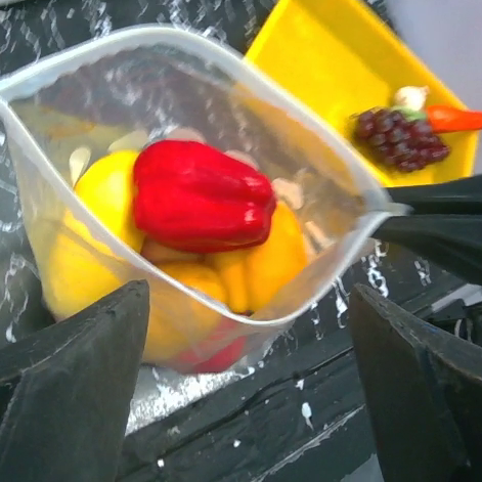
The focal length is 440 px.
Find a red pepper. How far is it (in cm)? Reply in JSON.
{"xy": [206, 200], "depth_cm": 26.0}
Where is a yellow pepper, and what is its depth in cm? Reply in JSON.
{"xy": [260, 267], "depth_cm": 28.3}
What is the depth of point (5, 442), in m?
0.07
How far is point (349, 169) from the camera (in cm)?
23.7
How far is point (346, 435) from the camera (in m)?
0.50
